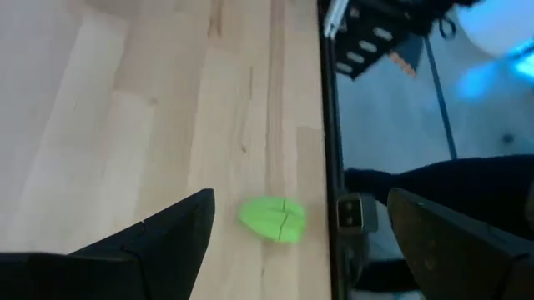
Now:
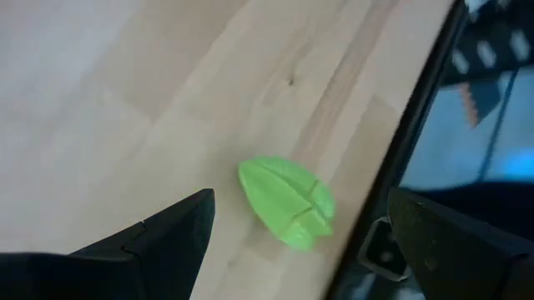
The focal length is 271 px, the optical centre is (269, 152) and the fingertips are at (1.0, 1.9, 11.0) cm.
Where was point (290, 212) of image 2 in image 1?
[278, 224]
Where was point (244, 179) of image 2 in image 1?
[244, 218]
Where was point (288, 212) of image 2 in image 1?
[277, 225]
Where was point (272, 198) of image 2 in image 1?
[264, 222]
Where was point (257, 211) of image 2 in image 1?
[261, 233]
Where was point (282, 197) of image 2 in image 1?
[269, 219]
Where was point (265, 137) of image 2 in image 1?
[245, 190]
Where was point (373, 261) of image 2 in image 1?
[344, 226]
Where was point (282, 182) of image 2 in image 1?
[267, 210]
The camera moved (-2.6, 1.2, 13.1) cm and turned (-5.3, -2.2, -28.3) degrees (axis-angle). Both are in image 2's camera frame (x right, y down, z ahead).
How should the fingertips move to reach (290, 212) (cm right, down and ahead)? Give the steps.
Match in image 1: (278, 224)
Lens distortion: small
Corrected for the turn = (278, 224) rotated by (5.3, 2.2, 28.3) degrees = (259, 197)
Shift in x = 259 - 290 = -31 px
Pixels from centre = 259 - 269 = -10 px
Depth = (focal length * move right - pixels from centre * move ahead) / shift = (271 * (-2.6) - (-10) * 13.1) / (-31) = (-704.6 - (-131)) / (-31) = -573.6 / (-31) = 18.5 cm
Right of the camera = (x - centre x) * depth / focal length = (290 - 269) * 18.5 / 271 = 1.4 cm
Down from the camera = (y - centre y) * depth / focal length = (212 - 152) * 18.5 / 271 = 4.1 cm
Offset = (right, down, depth) - fingertips = (1.4, 4.1, 18.5) - (1.0, 1.9, 11.0) = (0.4, 2.2, 7.5) cm
Between the fingers? no
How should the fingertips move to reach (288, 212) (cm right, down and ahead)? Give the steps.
Match in image 1: (277, 225)
Lens distortion: small
Corrected for the turn = (277, 225) rotated by (5.3, 2.2, 28.3) degrees = (258, 197)
Shift in x = 258 - 288 = -30 px
Pixels from centre = 258 - 269 = -11 px
Depth = (focal length * move right - pixels from centre * move ahead) / shift = (271 * (-2.6) - (-11) * 13.1) / (-30) = (-704.6 - (-144.1)) / (-30) = -560.5 / (-30) = 18.7 cm
Right of the camera = (x - centre x) * depth / focal length = (288 - 269) * 18.7 / 271 = 1.3 cm
Down from the camera = (y - centre y) * depth / focal length = (212 - 152) * 18.7 / 271 = 4.1 cm
Offset = (right, down, depth) - fingertips = (1.3, 4.1, 18.7) - (1.0, 1.9, 11.0) = (0.3, 2.2, 7.7) cm
Between the fingers? no
